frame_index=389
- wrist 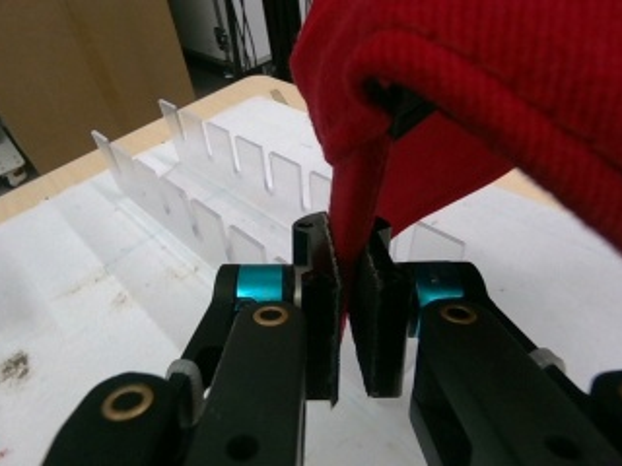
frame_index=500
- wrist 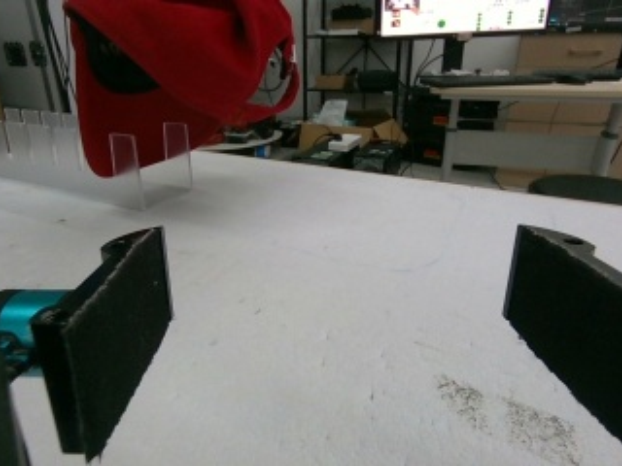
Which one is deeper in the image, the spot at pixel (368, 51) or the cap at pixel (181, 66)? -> The spot at pixel (368, 51)
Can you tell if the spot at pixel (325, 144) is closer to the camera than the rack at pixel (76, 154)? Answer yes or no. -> No
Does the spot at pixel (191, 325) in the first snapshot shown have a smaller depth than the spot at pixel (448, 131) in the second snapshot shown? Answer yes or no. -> Yes
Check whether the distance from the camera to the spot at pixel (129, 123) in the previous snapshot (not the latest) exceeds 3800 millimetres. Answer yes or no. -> No
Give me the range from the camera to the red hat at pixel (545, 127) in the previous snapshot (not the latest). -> Roughly 50 millimetres
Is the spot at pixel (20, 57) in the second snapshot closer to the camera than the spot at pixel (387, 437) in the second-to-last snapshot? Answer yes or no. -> No
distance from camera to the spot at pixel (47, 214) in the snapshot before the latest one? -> Roughly 369 millimetres
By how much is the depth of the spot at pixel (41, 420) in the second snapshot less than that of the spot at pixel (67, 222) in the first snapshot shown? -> 195 millimetres
